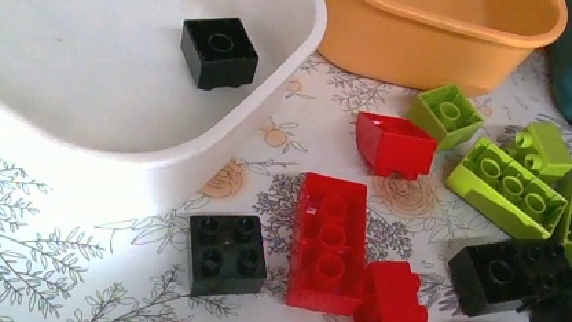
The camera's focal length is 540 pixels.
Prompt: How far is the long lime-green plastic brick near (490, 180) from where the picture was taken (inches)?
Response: About 11.9 in from the camera.

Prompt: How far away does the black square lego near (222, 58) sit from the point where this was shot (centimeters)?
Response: It's about 27.5 cm away.

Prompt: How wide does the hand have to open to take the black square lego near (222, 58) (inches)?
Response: 1.5 in wide.

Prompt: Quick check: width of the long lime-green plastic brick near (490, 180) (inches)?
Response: I'd put it at 1.5 in.

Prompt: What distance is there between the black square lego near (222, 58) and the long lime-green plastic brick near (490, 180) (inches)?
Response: Looks like 6.3 in.

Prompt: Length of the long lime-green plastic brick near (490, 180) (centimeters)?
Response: I'd guess 6.4 cm.

